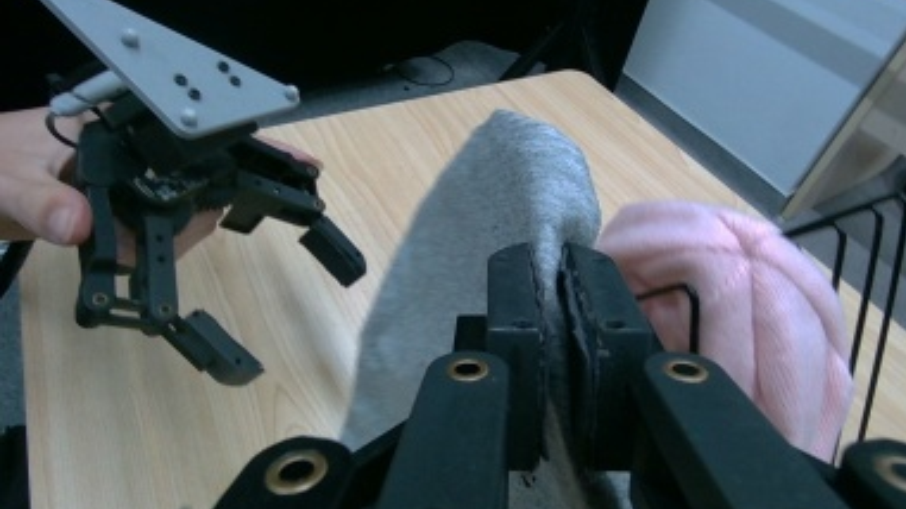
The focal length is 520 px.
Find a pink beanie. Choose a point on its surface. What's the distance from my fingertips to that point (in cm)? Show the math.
Where the fingertips would meet: at (543, 284), depth ≈ 11.2 cm
Pink beanie: at (709, 248), depth ≈ 19.1 cm
Ahead = object depth - fingertip depth = 19.1 - 11.2 = 7.9 cm
Right of the fingertips ≈ 6.8 cm
Down from the fingertips ≈ -0.9 cm
Distance = √(ahead² + right² + down²) = √(7.9² + 6.8² + (-0.9)²) = 10.5 cm
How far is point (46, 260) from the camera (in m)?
0.368
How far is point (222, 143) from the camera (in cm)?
22.6
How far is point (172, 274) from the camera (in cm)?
22.1
